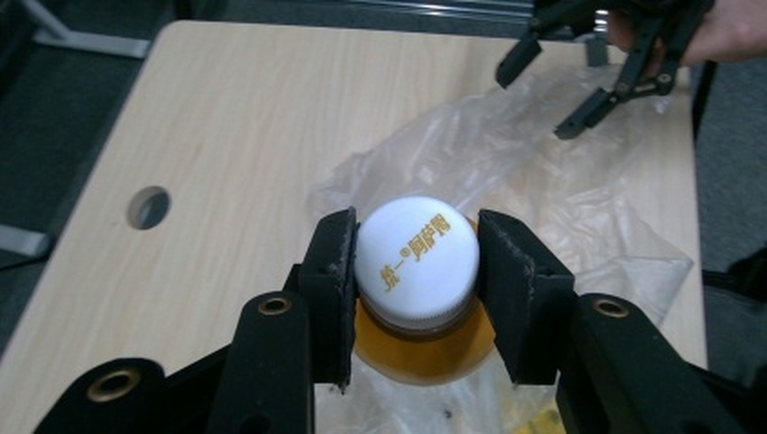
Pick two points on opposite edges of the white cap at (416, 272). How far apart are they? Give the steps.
Physical size ≈ 3.2 cm
Opposite edges: (416, 198), (416, 330)
Size in pixels = 330 - 198 = 132 px
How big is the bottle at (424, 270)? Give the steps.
Physical size ≈ 5.0 cm
Opposite edges: (424, 198), (424, 384)
Size in pixels = 384 - 198 = 186 px
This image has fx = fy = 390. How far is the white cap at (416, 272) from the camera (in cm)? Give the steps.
Distance = focal length × physical size / size in pixels = 390 × 3.2 / 132 = 9.5 cm
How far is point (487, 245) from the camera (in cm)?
9.6
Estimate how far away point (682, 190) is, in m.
0.343
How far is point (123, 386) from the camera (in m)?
0.057
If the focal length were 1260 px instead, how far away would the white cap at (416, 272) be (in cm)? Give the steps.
Distance = focal length × physical size / size in pixels = 1260 × 3.2 / 132 = 30.5 cm
